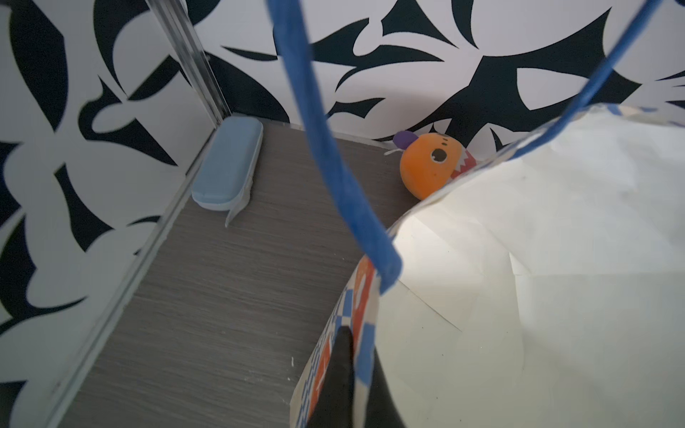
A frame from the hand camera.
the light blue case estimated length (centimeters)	18.2
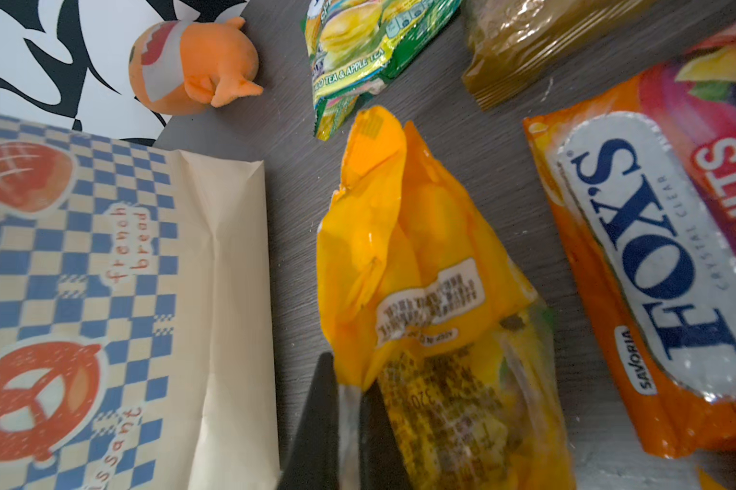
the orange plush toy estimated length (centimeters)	15.2
